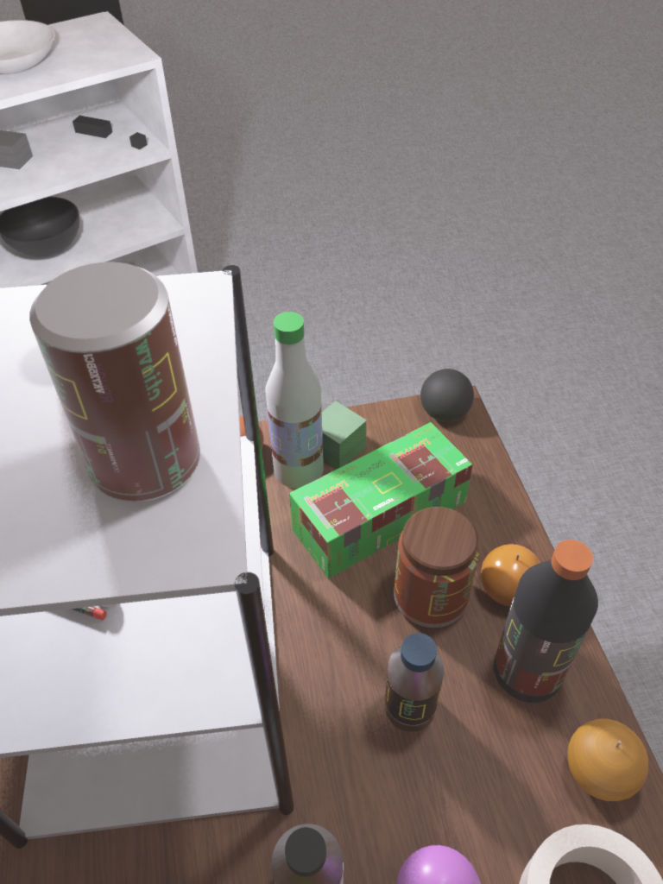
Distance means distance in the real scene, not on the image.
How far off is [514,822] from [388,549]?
30.0 cm

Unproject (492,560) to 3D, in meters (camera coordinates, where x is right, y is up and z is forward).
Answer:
(0.165, -0.122, 0.807)

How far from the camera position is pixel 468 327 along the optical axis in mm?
2051

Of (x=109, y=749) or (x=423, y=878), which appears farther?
(x=109, y=749)

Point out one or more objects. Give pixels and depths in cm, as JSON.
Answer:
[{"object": "ball", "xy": [447, 394], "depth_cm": 95.5}, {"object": "bottle", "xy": [294, 407], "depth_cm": 83.1}]

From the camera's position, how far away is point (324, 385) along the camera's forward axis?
191.7 centimetres

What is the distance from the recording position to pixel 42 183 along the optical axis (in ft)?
4.938

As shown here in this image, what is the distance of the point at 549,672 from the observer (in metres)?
0.709

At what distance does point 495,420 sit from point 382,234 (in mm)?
788

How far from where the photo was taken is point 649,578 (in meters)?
1.551

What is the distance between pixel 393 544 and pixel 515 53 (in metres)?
2.876

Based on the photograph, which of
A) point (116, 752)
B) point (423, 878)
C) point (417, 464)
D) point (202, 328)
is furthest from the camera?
point (417, 464)

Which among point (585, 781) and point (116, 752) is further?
point (116, 752)

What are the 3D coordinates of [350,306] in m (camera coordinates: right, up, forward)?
(0.052, 0.362, 2.112)

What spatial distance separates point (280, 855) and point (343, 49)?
3.212 meters

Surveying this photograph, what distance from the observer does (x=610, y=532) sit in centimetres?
162.4

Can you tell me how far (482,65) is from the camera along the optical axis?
10.078ft

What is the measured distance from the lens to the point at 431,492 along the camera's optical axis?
33.64 inches
